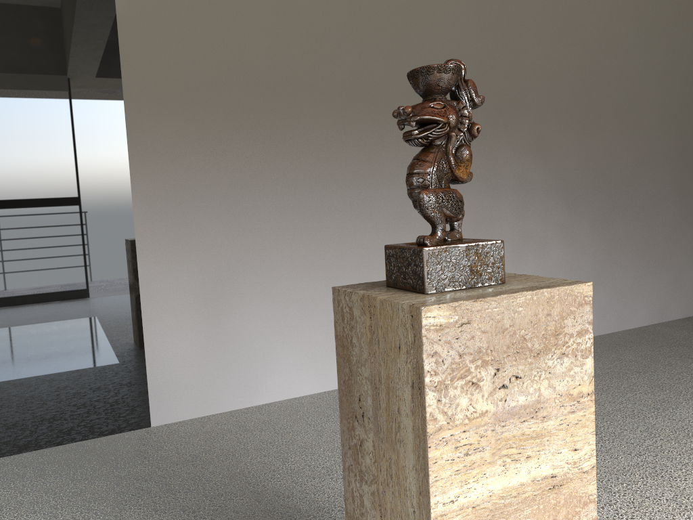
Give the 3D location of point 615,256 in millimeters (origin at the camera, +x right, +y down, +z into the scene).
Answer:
(1585, 13, 3536)

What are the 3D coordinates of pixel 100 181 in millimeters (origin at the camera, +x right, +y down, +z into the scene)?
(-931, -273, 2272)

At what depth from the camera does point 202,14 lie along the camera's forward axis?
2410 mm

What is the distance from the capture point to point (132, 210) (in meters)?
2.33

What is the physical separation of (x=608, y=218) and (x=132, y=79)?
8.77 feet

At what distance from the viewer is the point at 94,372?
230 centimetres

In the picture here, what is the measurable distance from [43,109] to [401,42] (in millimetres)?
1577

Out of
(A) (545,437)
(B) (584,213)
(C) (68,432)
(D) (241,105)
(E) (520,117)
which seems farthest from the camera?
(B) (584,213)

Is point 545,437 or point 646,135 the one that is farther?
point 646,135

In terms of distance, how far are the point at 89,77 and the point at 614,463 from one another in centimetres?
224

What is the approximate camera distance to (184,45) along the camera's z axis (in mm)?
2385

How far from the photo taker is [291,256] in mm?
2630

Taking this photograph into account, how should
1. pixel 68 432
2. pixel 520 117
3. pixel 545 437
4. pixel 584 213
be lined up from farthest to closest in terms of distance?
pixel 584 213 → pixel 520 117 → pixel 68 432 → pixel 545 437

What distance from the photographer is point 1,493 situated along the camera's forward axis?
188cm

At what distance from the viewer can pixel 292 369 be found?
2.66 m

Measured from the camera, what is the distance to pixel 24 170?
216 centimetres

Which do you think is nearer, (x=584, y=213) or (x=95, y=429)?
(x=95, y=429)

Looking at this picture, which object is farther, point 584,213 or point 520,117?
point 584,213

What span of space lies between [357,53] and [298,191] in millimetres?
695

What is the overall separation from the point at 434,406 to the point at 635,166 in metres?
3.25

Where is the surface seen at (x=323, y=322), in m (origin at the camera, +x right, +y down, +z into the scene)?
(-0.10, 0.31, 2.71)

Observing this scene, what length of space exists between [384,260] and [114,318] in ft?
3.99

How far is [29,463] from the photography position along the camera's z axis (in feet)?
6.91
